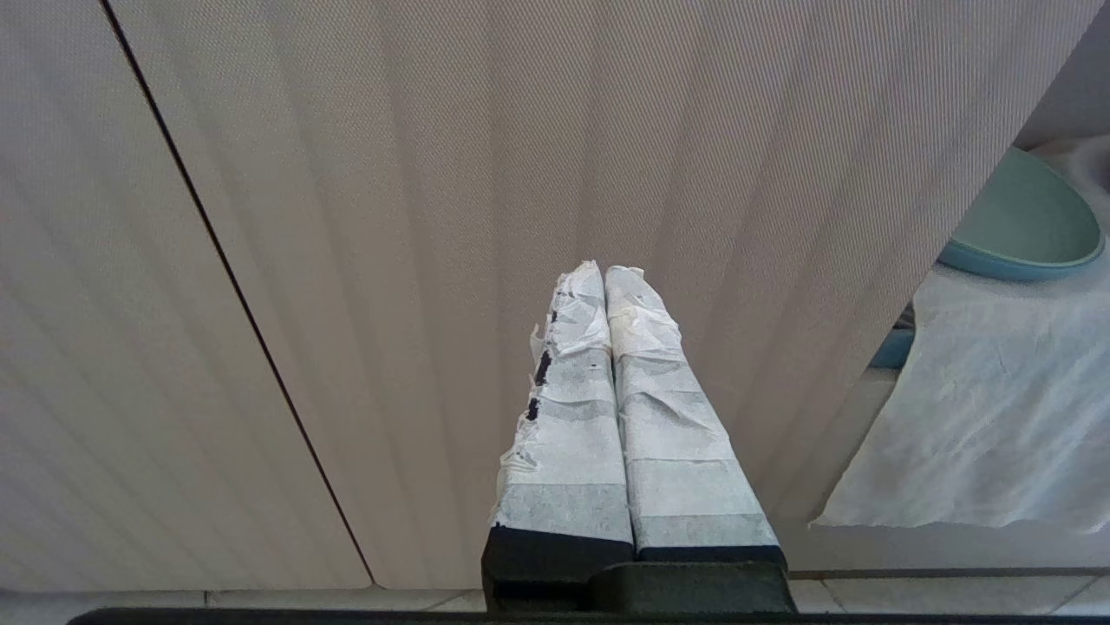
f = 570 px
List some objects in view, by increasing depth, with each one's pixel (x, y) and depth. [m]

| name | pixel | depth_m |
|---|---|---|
| blue plastic object | [893, 351] | 0.433 |
| beige cabinet | [149, 439] | 0.446 |
| white cloth | [997, 412] | 0.472 |
| green bowl | [1027, 222] | 0.485 |

